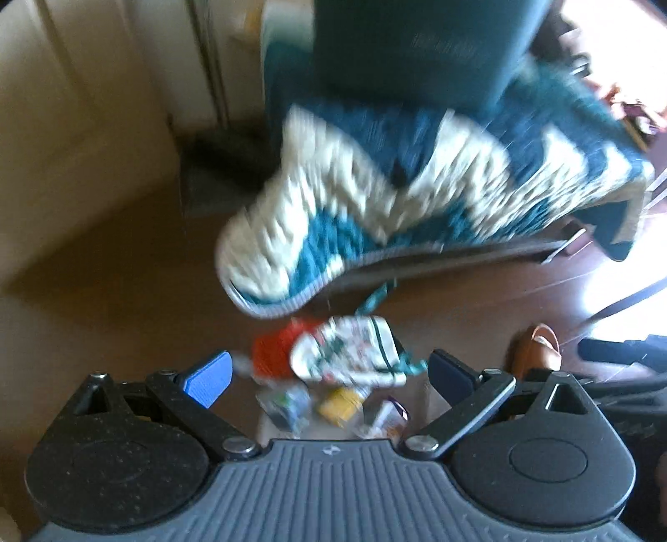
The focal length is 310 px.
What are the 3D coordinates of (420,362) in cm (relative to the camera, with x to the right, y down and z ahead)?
(17.0, 15.7, 56.1)

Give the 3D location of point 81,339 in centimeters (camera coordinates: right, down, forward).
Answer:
(-56.4, 13.7, 53.5)

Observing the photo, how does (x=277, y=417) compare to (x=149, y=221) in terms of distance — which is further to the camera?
(x=149, y=221)

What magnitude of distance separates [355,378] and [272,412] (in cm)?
14.4

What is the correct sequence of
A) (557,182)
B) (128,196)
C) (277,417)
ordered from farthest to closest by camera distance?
(128,196) > (277,417) > (557,182)

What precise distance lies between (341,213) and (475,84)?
0.187m

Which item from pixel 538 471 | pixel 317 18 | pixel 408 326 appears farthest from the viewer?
pixel 408 326

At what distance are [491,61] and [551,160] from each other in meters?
0.142

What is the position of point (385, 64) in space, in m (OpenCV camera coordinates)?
(0.047, -0.182, 0.217)

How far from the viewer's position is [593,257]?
2.191 feet

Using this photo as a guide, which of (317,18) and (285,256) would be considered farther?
(285,256)

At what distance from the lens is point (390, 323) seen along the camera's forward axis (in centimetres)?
58.6

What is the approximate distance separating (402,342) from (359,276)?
0.532 feet

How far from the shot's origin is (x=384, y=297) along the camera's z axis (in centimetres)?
60.2

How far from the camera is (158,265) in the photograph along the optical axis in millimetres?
609

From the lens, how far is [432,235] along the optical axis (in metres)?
0.361

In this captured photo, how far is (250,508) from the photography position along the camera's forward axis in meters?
0.041

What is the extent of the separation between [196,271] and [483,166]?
0.558 m

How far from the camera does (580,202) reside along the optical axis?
348 mm

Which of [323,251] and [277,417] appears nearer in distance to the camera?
[323,251]

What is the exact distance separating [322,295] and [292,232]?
1.103ft

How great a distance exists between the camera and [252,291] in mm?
315

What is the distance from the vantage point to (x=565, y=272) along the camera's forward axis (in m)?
0.644
